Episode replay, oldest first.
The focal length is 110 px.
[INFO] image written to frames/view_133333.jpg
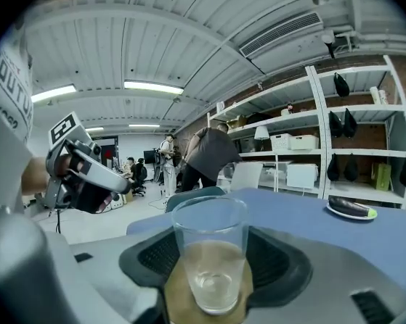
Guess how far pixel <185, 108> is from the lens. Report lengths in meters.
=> about 3.7 m
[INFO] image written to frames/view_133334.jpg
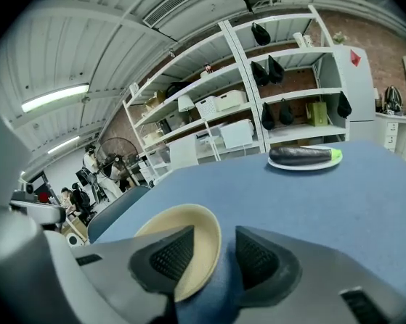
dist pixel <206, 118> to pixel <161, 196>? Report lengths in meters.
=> about 1.1 m
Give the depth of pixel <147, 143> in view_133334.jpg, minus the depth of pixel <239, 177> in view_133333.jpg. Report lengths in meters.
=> 0.6 m
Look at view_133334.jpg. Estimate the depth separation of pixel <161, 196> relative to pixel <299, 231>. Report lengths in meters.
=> about 0.2 m
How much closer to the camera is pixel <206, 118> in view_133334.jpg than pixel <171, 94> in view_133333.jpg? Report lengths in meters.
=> 1.4 m
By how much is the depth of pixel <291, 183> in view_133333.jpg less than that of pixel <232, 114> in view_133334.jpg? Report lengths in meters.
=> 0.6 m
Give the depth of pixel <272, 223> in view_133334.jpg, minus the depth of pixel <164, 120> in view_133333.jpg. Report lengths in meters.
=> -4.3 m
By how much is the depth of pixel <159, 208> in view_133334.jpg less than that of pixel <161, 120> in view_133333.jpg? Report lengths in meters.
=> 4.1 m
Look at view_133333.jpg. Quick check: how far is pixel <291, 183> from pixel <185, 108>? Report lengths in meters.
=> about 3.8 m
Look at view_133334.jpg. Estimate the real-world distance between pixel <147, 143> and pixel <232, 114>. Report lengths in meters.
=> about 1.5 m
